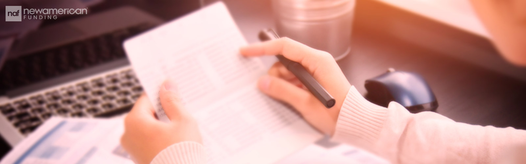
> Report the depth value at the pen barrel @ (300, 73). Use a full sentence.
From the viewpoint of this photo, the pen barrel @ (300, 73) is 18.2 inches away.
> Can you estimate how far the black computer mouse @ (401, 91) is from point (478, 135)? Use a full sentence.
The black computer mouse @ (401, 91) lies at a distance from point (478, 135) of about 4.0 inches.
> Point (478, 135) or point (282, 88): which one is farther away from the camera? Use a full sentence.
Looking at point (478, 135) and point (282, 88), the one further back is point (282, 88).
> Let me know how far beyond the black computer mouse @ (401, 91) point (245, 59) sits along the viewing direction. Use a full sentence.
The distance from the camera to point (245, 59) exceeds that to the black computer mouse @ (401, 91) by 3.6 inches.
